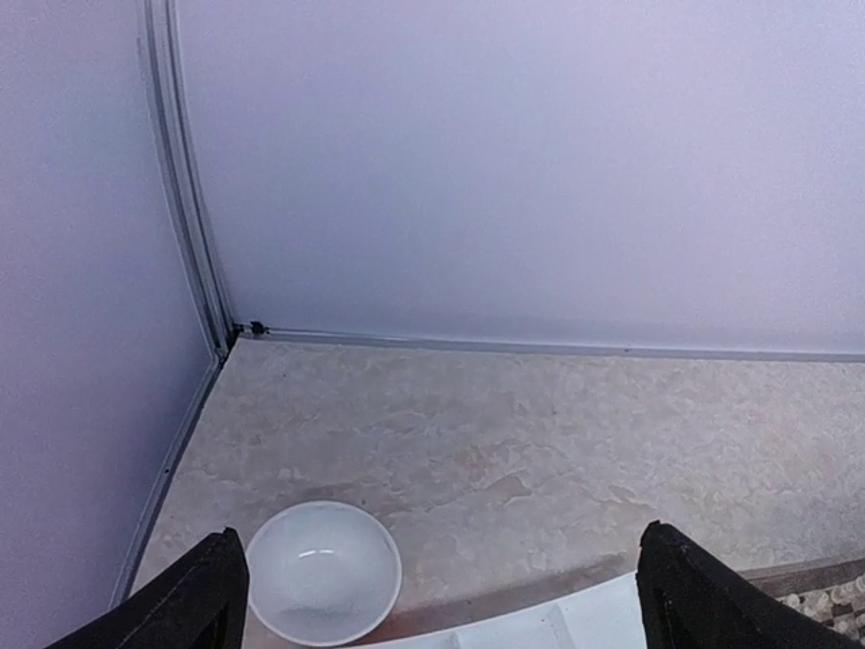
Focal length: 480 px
The end effector points straight at the white divided tray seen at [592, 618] after shifting 12.9 cm to the right and 27.1 cm down.
Depth-wise, along the approach, the white divided tray lies in front of the fingers by 12.3 cm.
